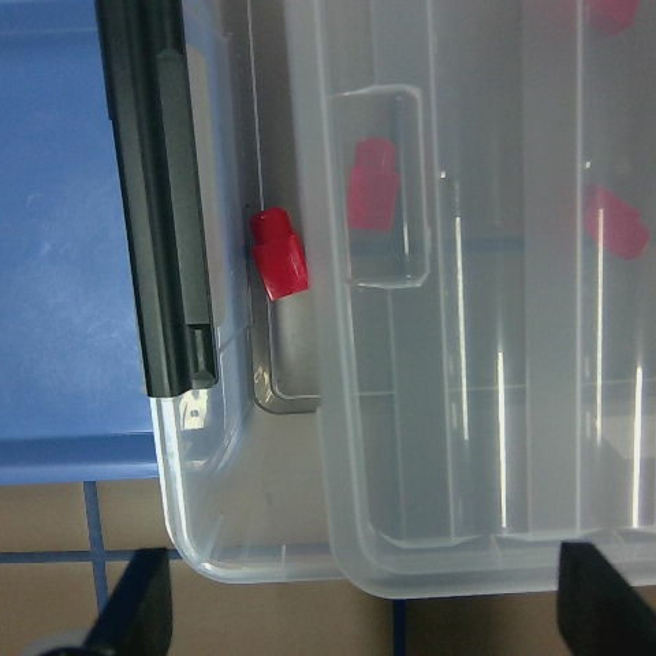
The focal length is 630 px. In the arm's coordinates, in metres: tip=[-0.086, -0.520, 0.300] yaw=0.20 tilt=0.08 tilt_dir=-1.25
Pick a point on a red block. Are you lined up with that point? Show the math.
Red block: at (278, 252)
Where the gripper would land: (327, 332)
Offset right in the image ≈ -0.031 m
Offset up in the image ≈ 0.061 m
Image right, in the arm's axes = (cos(yaw), sin(yaw)) = (cos(0.20), sin(0.20)) = (0.980, 0.199)
Image up, in the arm's axes = (-sin(yaw), cos(yaw)) = (-0.199, 0.980)
Move = offset right × image right + offset up × image up = -0.031 × (0.980, 0.199) + 0.061 × (-0.199, 0.980) = (-0.043, 0.054) m
Goal = tip + move = (-0.086, -0.520) + (-0.043, 0.054) = (-0.129, -0.466) m
Distance to move = √((-0.043)² + 0.054²) = 0.069 m
Lined up (within 0.02 m)? 0.069 ≥ 0.02, so no
